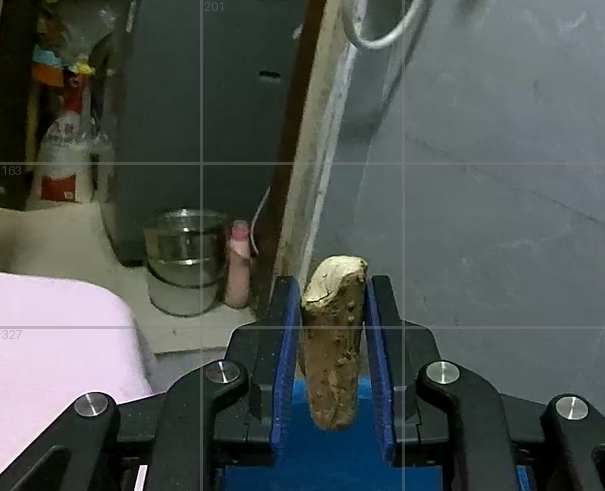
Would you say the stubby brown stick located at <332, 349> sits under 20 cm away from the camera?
yes
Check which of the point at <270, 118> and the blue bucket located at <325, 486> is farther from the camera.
the point at <270, 118>
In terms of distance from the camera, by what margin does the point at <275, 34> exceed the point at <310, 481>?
68.2 cm
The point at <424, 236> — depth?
78.9 cm
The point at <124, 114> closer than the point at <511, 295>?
no
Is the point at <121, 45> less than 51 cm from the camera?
no
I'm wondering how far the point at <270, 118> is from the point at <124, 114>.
42.3 cm
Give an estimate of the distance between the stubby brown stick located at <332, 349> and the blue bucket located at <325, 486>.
38.8 cm
